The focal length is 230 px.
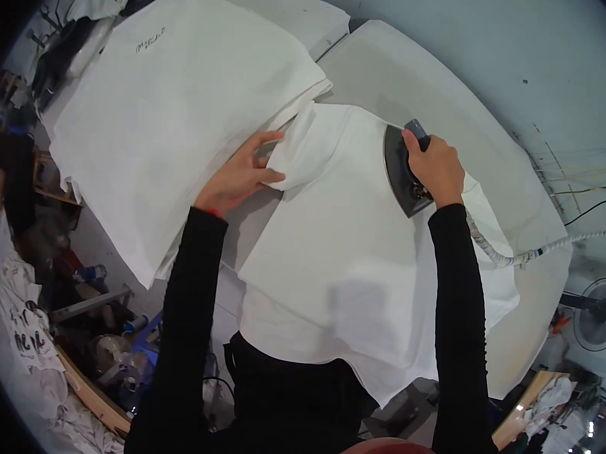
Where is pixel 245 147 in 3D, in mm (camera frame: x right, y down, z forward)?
(-100, -136, 375)

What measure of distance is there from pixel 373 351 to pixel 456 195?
15.09 inches

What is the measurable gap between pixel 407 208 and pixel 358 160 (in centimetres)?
14.4

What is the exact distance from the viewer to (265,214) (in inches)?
17.50

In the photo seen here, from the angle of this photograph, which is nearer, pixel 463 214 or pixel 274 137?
pixel 463 214

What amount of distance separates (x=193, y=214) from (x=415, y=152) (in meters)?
0.385

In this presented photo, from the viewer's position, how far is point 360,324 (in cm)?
45.8

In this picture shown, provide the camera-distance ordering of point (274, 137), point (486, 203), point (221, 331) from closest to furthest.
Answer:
point (274, 137) < point (486, 203) < point (221, 331)

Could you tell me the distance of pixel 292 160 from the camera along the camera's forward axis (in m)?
0.407

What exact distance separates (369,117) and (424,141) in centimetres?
14.8

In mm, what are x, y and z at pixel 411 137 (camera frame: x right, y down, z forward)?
(191, -161, 363)

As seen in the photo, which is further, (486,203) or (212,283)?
(486,203)

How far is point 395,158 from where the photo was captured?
441 mm

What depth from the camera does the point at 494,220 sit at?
0.469 meters

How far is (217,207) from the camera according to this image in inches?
14.00

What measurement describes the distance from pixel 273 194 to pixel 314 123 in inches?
6.51

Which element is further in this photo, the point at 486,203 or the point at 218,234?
the point at 486,203

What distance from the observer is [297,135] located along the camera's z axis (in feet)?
1.358

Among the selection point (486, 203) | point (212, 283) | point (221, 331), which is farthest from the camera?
point (221, 331)

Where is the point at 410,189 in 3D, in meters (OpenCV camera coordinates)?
(0.215, -0.076, 0.427)

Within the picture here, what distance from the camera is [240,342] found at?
20.15 inches

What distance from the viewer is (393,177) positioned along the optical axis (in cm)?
45.4

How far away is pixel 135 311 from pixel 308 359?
1.415m
